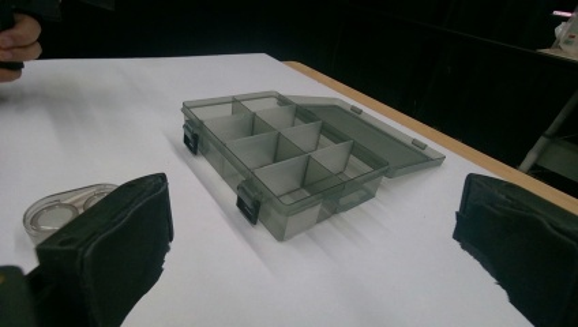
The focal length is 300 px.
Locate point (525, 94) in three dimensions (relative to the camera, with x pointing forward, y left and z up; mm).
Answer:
(1333, -1075, 312)

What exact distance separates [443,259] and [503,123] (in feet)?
4.94

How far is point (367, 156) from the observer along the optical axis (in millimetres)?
302

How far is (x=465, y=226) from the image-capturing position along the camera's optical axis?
0.261ft

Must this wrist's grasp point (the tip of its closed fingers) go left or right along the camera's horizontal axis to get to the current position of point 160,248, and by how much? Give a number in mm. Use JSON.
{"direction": "left", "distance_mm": 43}

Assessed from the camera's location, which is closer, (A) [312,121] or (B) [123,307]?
(B) [123,307]

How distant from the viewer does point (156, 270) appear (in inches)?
3.07

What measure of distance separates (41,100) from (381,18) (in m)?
1.34

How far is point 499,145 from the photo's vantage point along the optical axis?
147.4 centimetres

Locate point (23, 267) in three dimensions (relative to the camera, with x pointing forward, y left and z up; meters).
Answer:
(0.190, 0.171, -0.068)

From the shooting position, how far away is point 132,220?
2.62 inches

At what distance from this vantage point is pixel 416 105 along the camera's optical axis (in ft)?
4.91

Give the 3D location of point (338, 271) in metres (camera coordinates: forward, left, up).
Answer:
(0.227, -0.039, -0.083)

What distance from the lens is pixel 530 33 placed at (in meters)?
1.17

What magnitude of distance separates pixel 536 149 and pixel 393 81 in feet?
2.33

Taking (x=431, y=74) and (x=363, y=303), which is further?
(x=431, y=74)

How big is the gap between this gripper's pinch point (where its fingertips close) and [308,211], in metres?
0.12

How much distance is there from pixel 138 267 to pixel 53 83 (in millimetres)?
468

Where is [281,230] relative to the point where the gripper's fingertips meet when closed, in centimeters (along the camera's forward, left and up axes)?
(11.9, 1.4, -4.6)

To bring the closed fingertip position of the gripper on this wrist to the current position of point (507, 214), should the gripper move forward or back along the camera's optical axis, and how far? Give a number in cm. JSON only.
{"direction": "back", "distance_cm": 4.7}

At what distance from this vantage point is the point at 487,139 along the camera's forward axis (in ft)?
4.87

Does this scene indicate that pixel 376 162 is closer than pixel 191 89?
Yes

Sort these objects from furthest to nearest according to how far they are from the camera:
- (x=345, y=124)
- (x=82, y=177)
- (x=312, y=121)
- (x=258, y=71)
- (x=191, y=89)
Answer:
(x=258, y=71) > (x=191, y=89) > (x=345, y=124) > (x=312, y=121) > (x=82, y=177)

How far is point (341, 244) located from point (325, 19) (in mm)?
1354

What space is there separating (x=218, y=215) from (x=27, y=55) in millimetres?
307

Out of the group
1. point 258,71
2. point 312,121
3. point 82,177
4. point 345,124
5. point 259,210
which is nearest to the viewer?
point 259,210

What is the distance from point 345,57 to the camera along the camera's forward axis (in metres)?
1.52
